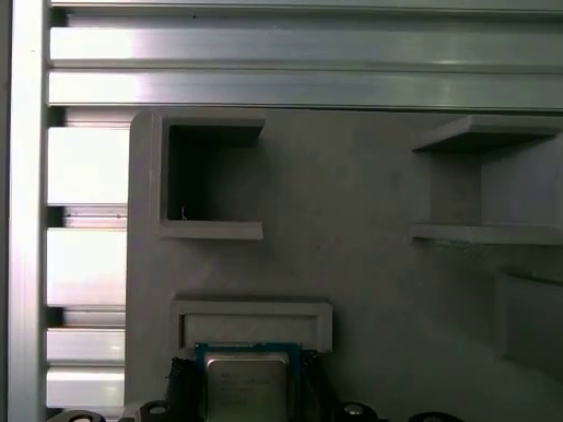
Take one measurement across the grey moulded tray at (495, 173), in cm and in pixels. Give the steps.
Physical size ≈ 3.8 cm
Opposite edges: (491, 243), (493, 116)
Size in pixels = sqrt((493 - 491)^2 + (243 - 116)^2) = 127 px
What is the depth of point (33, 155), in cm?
17.1
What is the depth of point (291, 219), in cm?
16.5
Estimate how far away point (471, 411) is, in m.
0.165
